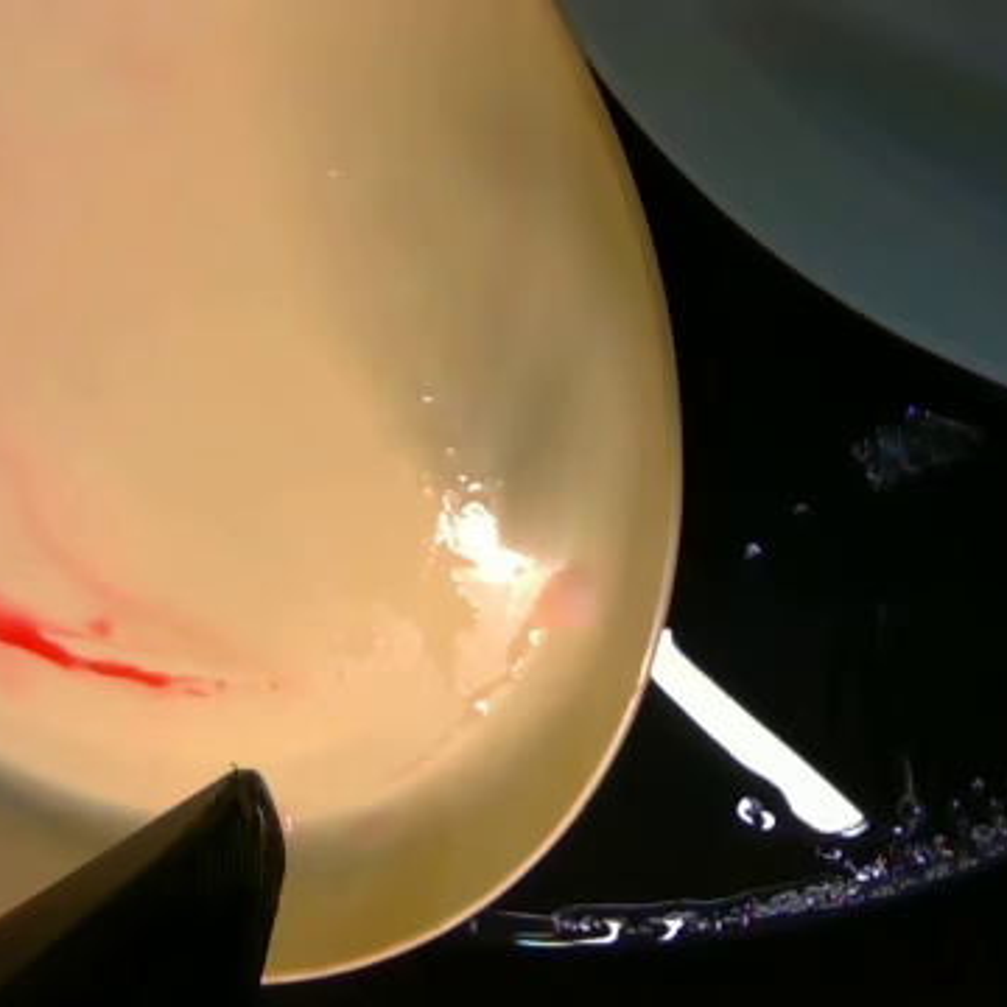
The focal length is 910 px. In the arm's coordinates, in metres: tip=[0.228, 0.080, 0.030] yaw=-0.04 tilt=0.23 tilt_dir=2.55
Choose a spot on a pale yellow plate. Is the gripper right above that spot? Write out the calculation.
Pale yellow plate: at (213, 395)
Where the gripper would land: (687, 657)
Gap right in the picture: about -0.070 m
Gap up in the picture: about 0.037 m
Picture right, in the arm's axes = (cos(yaw), sin(yaw)) = (cos(-0.04), sin(-0.04)) = (0.999, -0.040)
Picture up, in the arm's axes = (-sin(yaw), cos(yaw)) = (0.040, 0.999)
Move = gap right * picture right + gap up * picture up = -0.070 * (0.999, -0.040) + 0.037 * (0.040, 0.999) = (-0.068, 0.040) m
New position = tip + move = (0.228, 0.080) + (-0.068, 0.040) = (0.160, 0.120) m
Distance to move = sqrt((-0.068)^2 + 0.040^2) = 0.079 m
Lined up (within 0.02 m)? 0.079 >= 0.02, so no
